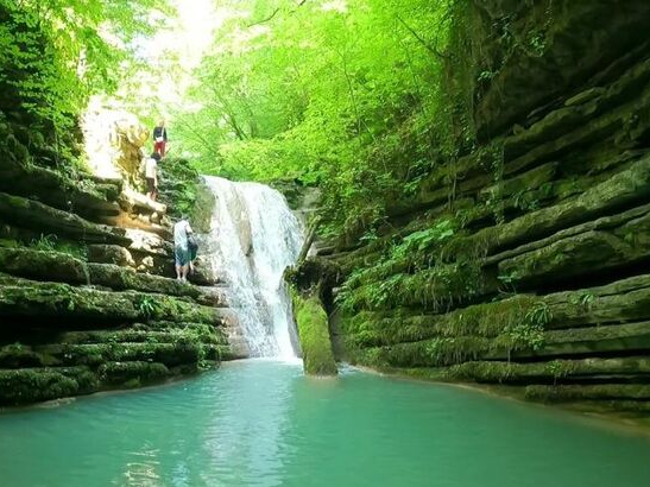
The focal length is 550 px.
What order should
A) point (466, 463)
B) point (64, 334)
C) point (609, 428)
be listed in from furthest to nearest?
point (64, 334) > point (609, 428) > point (466, 463)

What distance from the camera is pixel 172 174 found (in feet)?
61.9

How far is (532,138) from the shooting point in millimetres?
8735

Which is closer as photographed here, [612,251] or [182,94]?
[612,251]

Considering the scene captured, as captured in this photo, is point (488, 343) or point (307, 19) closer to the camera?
point (488, 343)

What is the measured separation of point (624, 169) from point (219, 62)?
1801 centimetres

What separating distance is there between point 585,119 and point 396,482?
6135mm

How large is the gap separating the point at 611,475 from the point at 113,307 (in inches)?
282

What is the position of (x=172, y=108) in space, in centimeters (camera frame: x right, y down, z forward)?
(-703, -622, 2486)

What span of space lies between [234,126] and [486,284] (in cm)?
1969

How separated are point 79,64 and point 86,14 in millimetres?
2971

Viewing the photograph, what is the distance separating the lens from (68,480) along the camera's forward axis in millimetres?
3722

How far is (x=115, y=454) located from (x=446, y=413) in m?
3.70

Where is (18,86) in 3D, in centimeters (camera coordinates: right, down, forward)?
(-569, -292, 980)

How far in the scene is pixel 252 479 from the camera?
13.0 feet

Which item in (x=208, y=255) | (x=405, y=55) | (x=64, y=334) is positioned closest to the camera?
(x=64, y=334)

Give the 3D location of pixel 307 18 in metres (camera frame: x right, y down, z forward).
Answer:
(-0.44, -5.40, 13.15)

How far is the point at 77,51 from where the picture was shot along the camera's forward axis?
10425 mm

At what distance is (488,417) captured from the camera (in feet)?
20.3

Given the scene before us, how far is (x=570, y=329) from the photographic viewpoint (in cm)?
666

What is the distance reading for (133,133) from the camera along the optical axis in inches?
599

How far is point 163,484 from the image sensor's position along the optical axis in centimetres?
375
